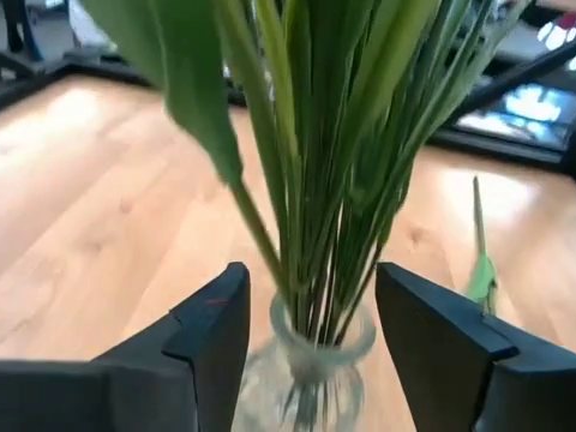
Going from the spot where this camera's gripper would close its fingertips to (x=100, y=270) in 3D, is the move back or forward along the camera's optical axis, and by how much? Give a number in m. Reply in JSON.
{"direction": "forward", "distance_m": 0.168}

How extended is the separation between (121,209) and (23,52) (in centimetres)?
311.5

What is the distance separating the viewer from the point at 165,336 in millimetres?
66

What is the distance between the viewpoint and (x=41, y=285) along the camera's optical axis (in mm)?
259

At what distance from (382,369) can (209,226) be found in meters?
0.180

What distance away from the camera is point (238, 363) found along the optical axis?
88 mm

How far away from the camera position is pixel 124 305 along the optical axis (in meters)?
0.258

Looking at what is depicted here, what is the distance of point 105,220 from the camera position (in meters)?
0.322

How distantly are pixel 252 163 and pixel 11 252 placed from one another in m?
0.242

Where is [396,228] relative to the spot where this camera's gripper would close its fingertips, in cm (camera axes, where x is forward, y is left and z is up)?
(27.4, -9.9, 0.8)

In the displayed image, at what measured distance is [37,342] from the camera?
22.6cm

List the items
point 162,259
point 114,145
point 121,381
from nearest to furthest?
point 121,381, point 162,259, point 114,145

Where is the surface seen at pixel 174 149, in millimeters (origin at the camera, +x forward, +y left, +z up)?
(435, 128, 75)

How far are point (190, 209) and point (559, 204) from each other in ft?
1.462

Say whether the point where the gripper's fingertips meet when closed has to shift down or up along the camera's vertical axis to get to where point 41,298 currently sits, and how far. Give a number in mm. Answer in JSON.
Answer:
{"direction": "down", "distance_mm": 34}

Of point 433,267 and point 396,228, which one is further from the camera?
point 396,228

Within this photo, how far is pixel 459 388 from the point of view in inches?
2.72

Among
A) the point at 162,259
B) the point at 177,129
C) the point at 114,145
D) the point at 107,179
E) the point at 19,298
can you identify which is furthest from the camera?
the point at 177,129

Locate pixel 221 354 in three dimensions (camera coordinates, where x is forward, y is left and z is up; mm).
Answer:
(74, 13, -27)

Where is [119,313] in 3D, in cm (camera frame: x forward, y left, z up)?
(25.2, 11.1, -6.4)

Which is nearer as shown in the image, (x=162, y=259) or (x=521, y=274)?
(x=162, y=259)

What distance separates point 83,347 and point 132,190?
169 mm

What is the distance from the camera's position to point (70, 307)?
25.0 centimetres

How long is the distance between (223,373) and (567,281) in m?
0.393

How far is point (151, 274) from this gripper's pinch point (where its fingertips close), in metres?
0.207

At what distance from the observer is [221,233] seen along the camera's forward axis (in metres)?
0.333

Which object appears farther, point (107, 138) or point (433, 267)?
point (107, 138)
